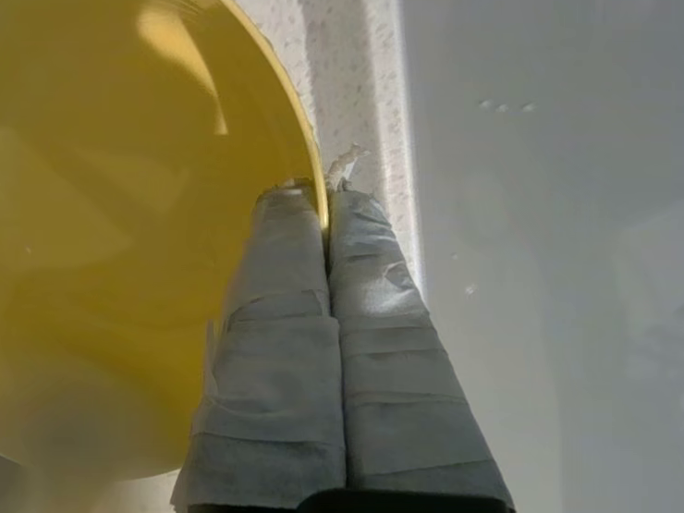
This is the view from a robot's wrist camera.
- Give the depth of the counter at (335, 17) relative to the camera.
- 24.9 cm
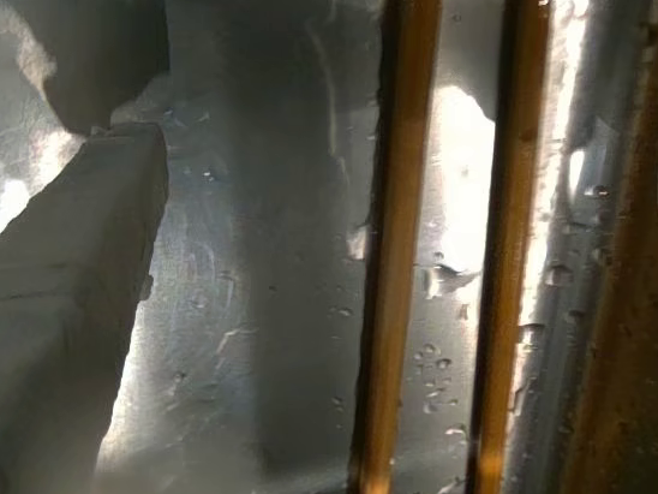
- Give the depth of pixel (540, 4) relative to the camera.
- 14.8 cm
